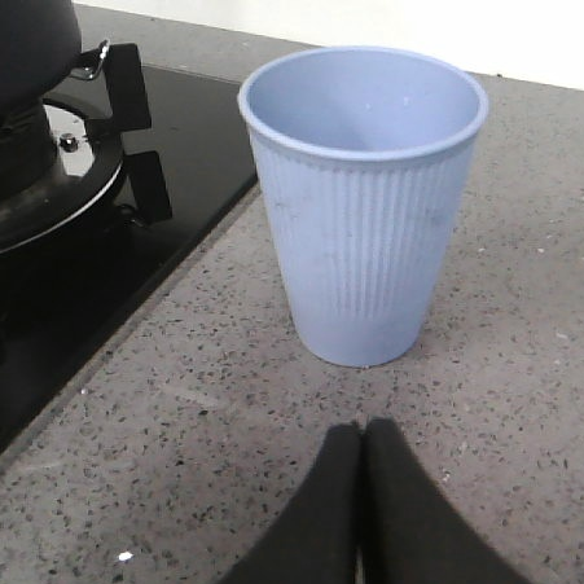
[request] How long is the light blue ribbed cup from one end to the other, in millimetres? Use a full sentence.
[reply] The actual length of the light blue ribbed cup is close to 112 millimetres.
[request] What's the grasp width for the light blue ribbed cup, in millimetres? Use a full sentence.
[reply] Width-wise, the light blue ribbed cup comes in at 69 millimetres.
[request] Depth to the light blue ribbed cup, please. Use millimetres. Use a full sentence.
[reply] Seen from the camera, the light blue ribbed cup lies at a depth of 258 millimetres.
